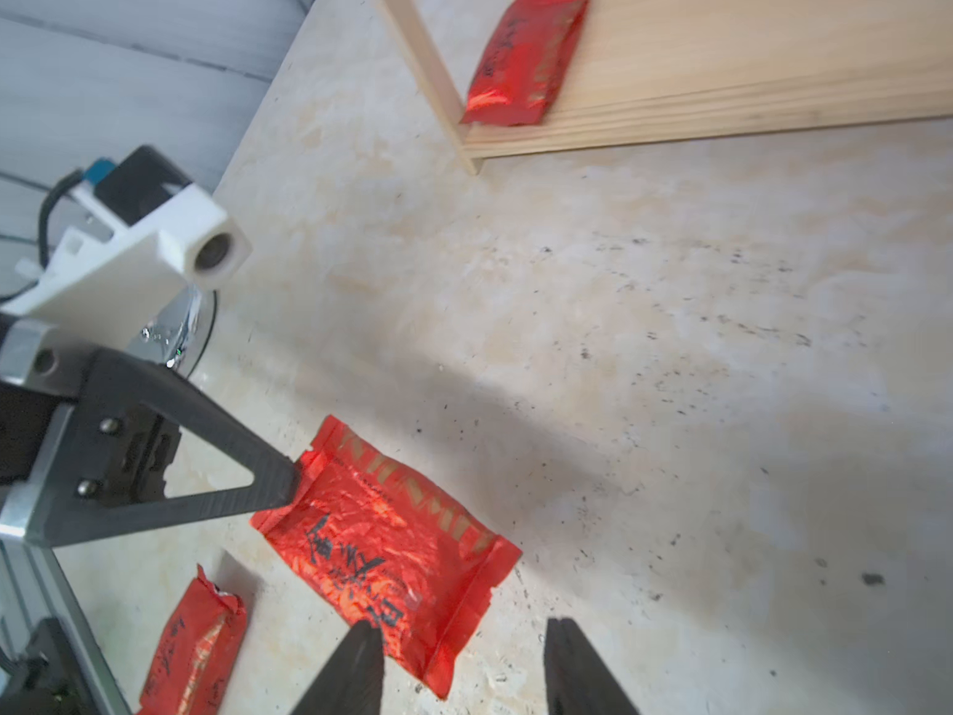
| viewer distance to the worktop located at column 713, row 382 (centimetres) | 18.7 |
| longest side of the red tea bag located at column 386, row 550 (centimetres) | 8.1 |
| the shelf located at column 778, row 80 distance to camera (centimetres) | 19.3 |
